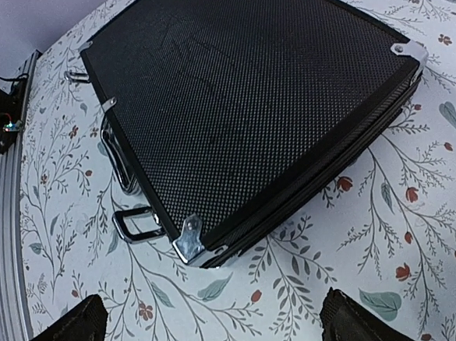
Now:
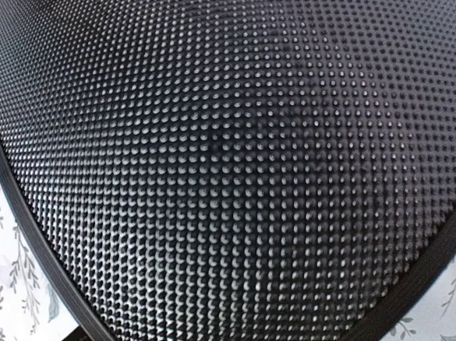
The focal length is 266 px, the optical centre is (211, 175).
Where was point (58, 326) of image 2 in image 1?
[112, 257]
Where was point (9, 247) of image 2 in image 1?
[91, 208]
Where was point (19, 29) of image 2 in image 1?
[134, 84]
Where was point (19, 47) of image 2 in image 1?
[135, 93]
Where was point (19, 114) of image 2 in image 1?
[136, 123]
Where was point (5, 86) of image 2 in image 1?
[128, 110]
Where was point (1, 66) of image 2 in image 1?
[124, 100]
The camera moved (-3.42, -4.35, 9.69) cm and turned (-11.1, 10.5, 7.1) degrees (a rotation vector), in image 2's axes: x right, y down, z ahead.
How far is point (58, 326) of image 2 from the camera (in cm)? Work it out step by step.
In image 1: (112, 257)
Lens distortion: too large to triangulate
Depth by eye ≈ 12.3 cm
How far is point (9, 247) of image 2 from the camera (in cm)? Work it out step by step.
In image 1: (91, 208)
Lens distortion: too large to triangulate
Depth by eye ≈ 13.8 cm
